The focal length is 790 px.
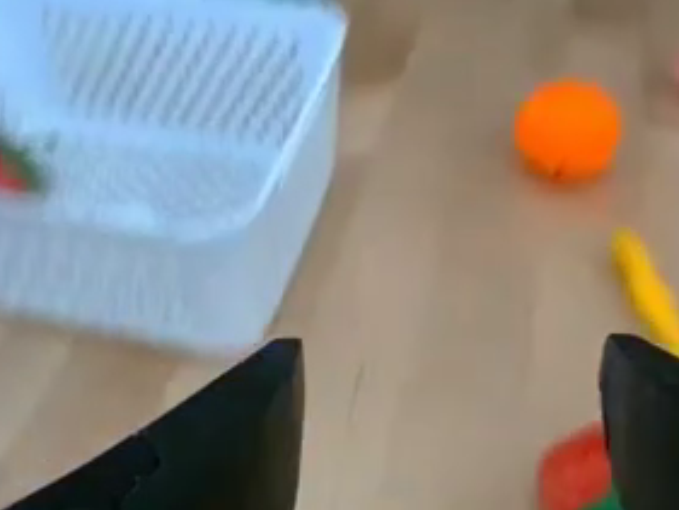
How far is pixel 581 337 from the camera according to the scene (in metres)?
0.329

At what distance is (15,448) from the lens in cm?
30.6

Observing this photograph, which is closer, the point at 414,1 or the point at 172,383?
the point at 172,383

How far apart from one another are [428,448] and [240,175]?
6.94 inches

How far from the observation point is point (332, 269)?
0.358 m

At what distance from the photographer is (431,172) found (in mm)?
400

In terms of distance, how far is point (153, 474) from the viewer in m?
0.070

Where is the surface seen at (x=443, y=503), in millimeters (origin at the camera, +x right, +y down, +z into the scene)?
(38, 89, 281)

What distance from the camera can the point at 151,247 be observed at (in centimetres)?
27.1

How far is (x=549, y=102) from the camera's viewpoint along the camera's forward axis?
1.251ft

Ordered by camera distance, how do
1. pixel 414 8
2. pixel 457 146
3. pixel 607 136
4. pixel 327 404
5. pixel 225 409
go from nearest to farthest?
pixel 225 409, pixel 327 404, pixel 607 136, pixel 457 146, pixel 414 8

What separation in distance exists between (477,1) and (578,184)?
7.03 inches

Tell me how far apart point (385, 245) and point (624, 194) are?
12.5cm

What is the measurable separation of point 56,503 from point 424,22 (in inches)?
18.44

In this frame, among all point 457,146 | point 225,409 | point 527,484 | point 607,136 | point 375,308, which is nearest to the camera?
point 225,409

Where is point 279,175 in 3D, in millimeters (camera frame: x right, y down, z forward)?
(-21, -28, 277)

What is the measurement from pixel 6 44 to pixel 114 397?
19.7cm

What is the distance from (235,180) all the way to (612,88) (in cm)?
22.2

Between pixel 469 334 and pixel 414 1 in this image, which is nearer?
pixel 469 334

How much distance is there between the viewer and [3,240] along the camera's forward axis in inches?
11.63

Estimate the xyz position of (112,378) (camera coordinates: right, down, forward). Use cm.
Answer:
(-9.3, 5.1, 32.6)

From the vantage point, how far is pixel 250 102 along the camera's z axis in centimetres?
38.6

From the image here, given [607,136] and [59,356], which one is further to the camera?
[607,136]
